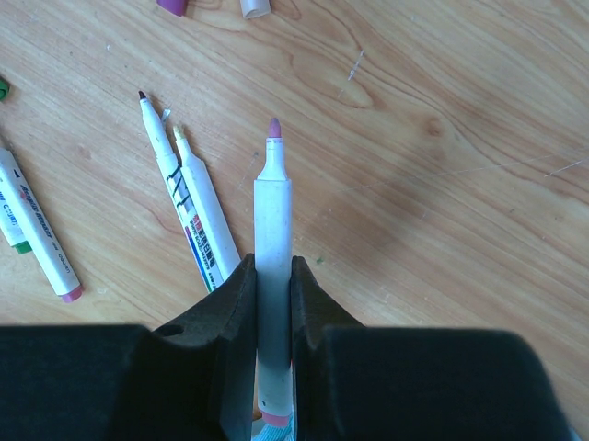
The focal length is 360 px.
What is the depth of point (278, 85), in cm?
17.3
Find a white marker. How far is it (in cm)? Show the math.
Pixel: (272, 187)
Edge pixels: (257, 272), (290, 272)
Apparent size = 290 - 257 = 33 px
True size ≈ 1.1 cm
Distance = focal length × true size / apparent size = 360 × 1.1 / 33 = 12.0 cm
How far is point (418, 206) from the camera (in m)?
0.183
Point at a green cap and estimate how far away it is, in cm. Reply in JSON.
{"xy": [23, 247], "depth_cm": 20.7}
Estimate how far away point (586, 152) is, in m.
0.166
